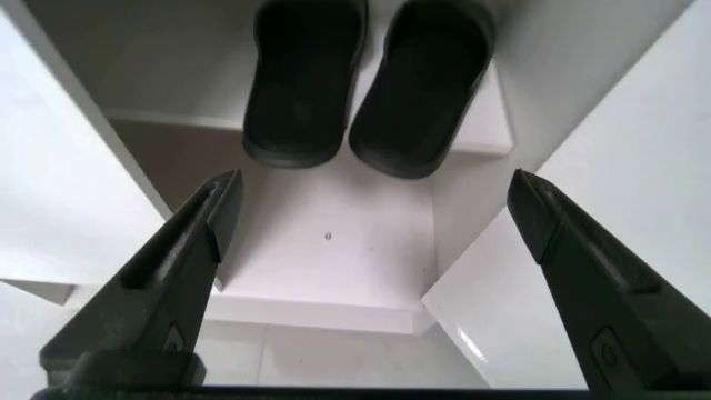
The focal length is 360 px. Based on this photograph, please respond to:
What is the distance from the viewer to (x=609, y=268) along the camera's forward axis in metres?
0.084

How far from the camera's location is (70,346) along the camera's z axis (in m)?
0.063

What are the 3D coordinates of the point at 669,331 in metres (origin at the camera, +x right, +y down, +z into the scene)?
(0.063, 0.026, 0.072)

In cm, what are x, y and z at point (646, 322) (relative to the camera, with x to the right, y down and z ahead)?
(6.0, 2.5, 7.4)

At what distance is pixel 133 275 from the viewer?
79 mm

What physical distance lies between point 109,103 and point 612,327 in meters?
0.284

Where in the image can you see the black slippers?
[404, 98]

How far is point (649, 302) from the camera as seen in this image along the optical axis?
0.078 meters

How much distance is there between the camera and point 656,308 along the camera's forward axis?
0.251 feet

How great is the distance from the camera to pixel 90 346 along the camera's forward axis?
6.4 cm

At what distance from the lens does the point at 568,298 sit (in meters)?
0.097

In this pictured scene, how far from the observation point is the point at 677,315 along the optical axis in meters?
0.075
